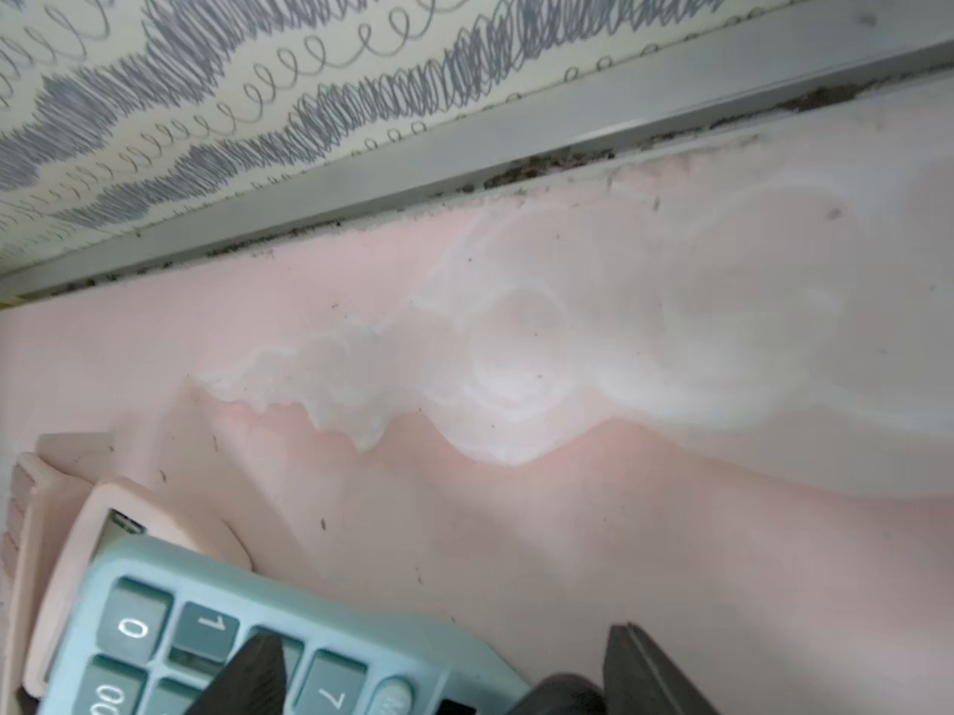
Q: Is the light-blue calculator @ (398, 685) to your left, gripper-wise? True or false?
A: True
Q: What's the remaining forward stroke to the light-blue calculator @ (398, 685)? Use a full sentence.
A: Along where the gripper points, the separation between its tips and the light-blue calculator @ (398, 685) is 18 mm.
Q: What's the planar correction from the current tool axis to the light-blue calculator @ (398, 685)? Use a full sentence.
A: In the end effector's frame, pointing the fingers straight at the light-blue calculator @ (398, 685) calls for a shift of 11 mm left and 36 mm down.
